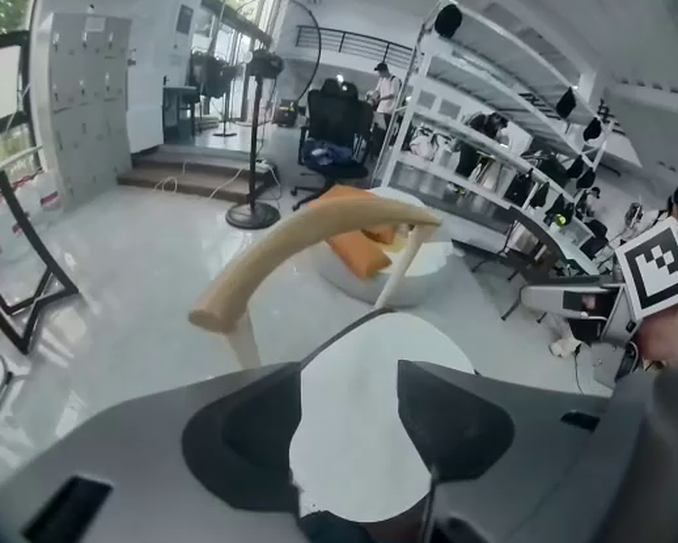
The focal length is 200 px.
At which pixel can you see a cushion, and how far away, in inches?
column 357, row 253, 35.8 inches
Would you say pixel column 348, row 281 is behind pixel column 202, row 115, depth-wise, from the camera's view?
no
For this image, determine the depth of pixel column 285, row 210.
65.9 inches
